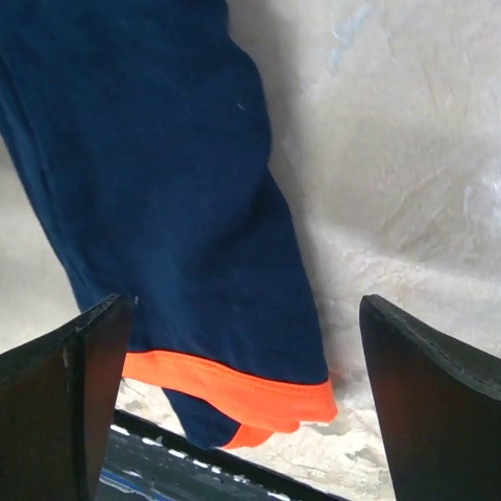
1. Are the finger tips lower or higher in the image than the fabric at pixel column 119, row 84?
In the image, the finger tips appear lower than the fabric at pixel column 119, row 84.
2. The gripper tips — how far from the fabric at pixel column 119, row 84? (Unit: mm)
Looks like 78 mm.
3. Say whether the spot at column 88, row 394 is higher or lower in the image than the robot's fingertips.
The spot at column 88, row 394 is lower in the image.
